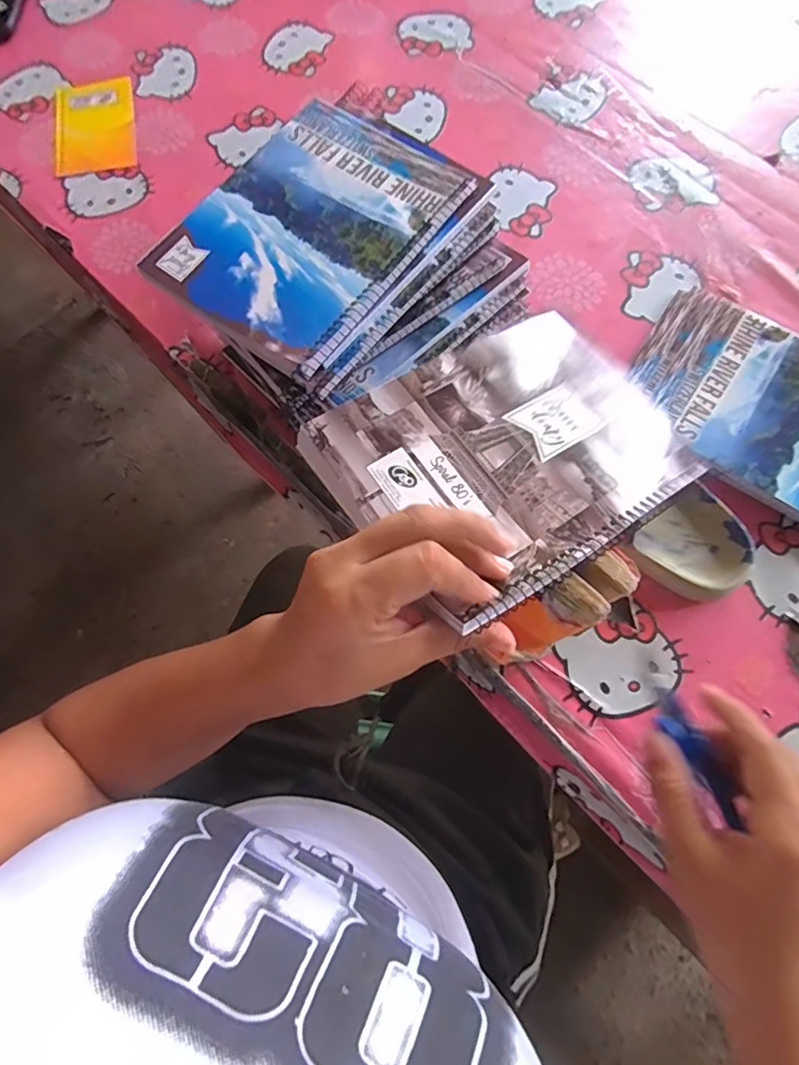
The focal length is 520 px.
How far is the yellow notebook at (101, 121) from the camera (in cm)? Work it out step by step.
Edges: (96, 82), (95, 174)
True size ≈ 9.6 cm
Size in the image = √((96 − 95)² + (174 − 82)²) = 92 px
Depth = focal length × true size ÷ size in the image = 520 × 9.6 ÷ 92 = 54.3 cm
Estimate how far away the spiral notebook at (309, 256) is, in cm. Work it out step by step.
Edges: (401, 136), (233, 338)
True size ≈ 18.4 cm
Size in the image = √((401 − 233)² + (338 − 136)²) = 263 px
Depth = focal length × true size ÷ size in the image = 520 × 18.4 ÷ 263 = 36.4 cm
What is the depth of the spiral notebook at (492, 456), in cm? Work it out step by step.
Edges: (355, 524), (600, 351)
True size ≈ 17.0 cm
Size in the image = √((600 − 355)² + (524 − 351)²) = 300 px
Depth = focal length × true size ÷ size in the image = 520 × 17.0 ÷ 300 = 29.5 cm
